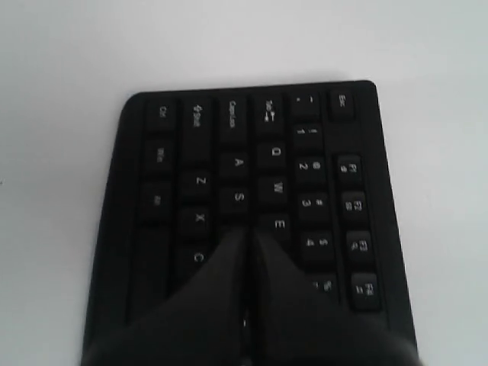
* **range to the key at (155, 203):** 0.182 metres
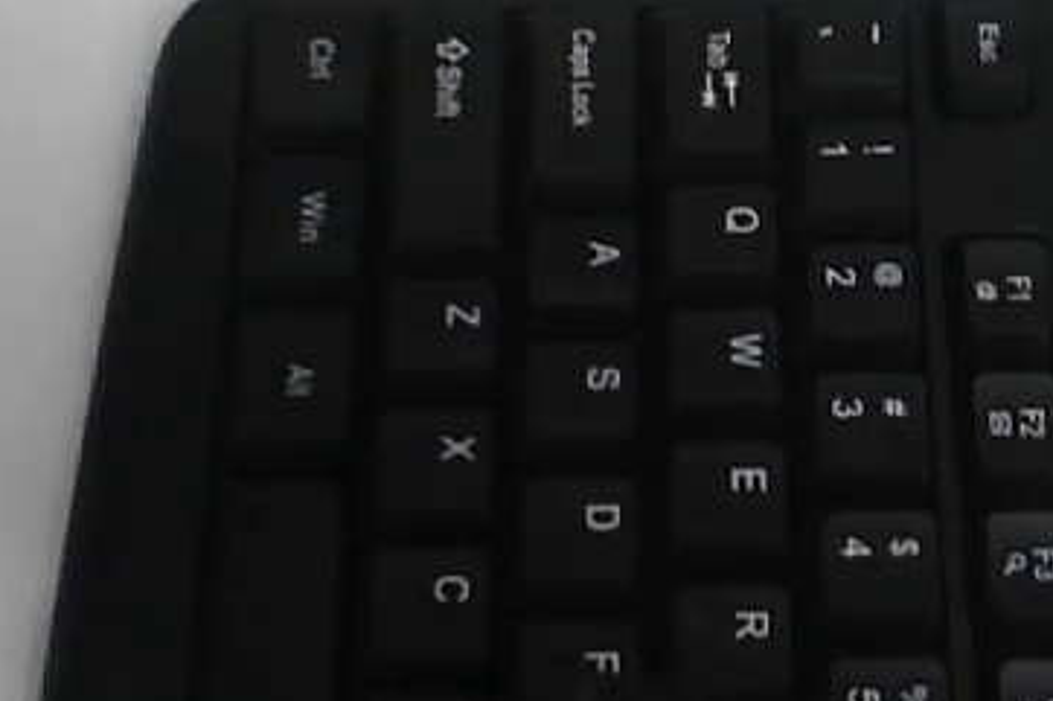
* **range to the keyboard at (618, 327):** 0.192 metres
